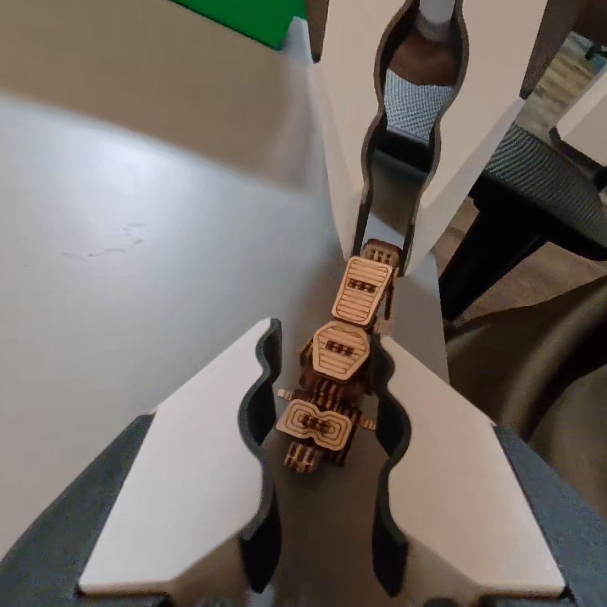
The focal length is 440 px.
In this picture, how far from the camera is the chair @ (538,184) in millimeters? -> Approximately 322mm.
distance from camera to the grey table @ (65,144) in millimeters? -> 213mm.
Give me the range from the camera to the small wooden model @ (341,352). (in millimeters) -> Somewhere near 141mm.
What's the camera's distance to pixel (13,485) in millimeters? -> 127mm, roughly.
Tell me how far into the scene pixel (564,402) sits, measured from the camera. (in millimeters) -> It's roughly 194mm from the lens.
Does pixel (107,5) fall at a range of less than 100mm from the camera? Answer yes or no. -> No.
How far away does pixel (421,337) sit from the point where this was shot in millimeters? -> Close to 234mm.
